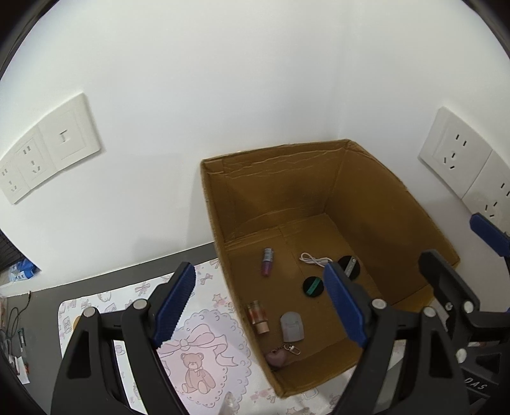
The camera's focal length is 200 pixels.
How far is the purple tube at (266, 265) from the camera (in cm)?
40.0
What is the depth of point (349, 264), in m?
0.358
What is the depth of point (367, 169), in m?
0.303
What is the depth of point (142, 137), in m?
0.209
